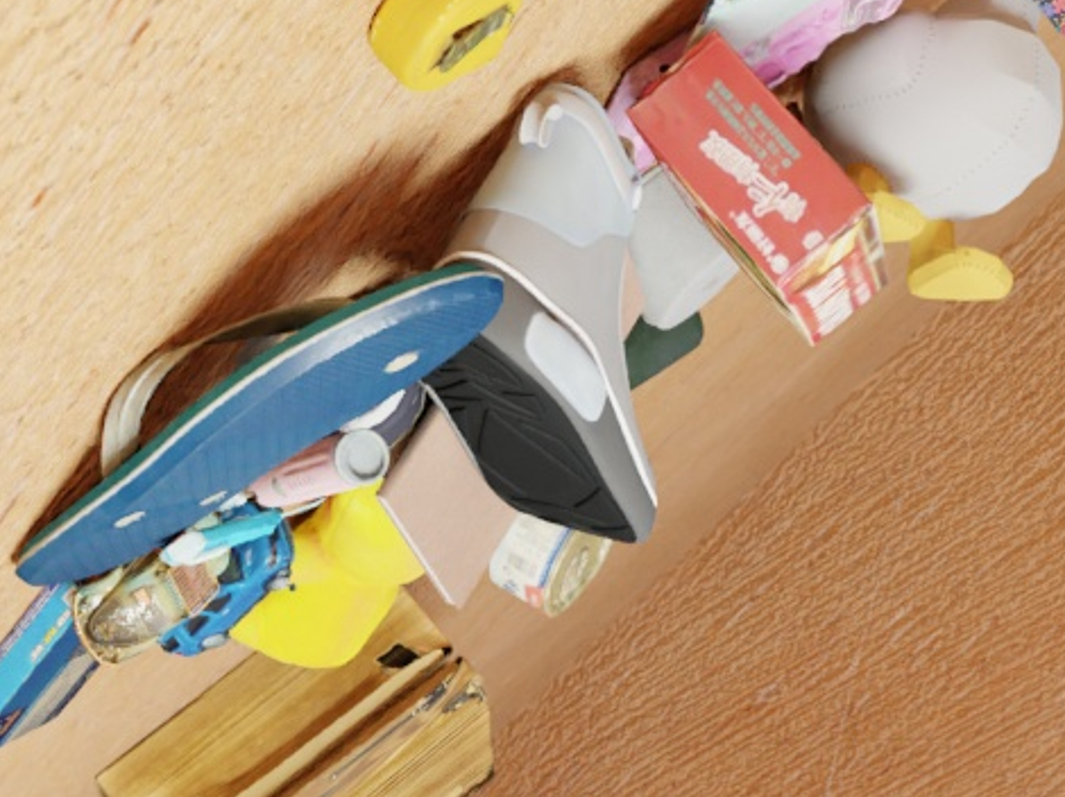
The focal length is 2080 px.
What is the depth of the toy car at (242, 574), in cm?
116.1
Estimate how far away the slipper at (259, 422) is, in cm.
91.1
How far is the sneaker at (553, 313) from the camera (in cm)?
102.0
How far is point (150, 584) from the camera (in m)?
1.015
